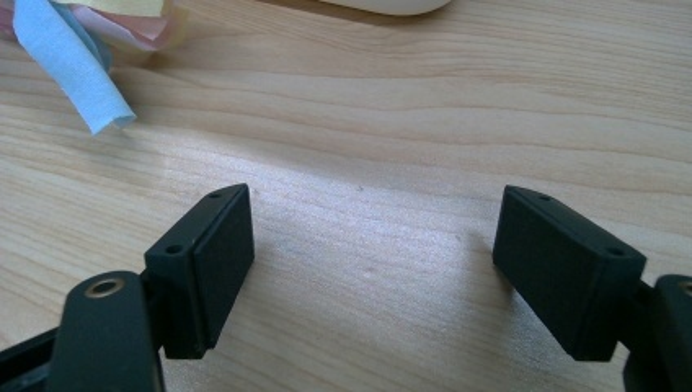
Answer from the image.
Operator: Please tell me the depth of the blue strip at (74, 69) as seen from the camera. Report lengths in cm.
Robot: The blue strip at (74, 69) sits about 10.3 centimeters away.
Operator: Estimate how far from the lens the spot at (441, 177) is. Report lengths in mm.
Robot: It's 116 millimeters away.
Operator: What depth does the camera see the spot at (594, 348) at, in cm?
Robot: Looks like 6.5 centimeters.
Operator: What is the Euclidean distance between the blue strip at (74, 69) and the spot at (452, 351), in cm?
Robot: Somewhere around 13.2 centimeters.
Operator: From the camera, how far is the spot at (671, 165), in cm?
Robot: Its depth is about 11.8 centimeters.
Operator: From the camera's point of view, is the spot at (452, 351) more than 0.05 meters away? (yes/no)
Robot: Yes.
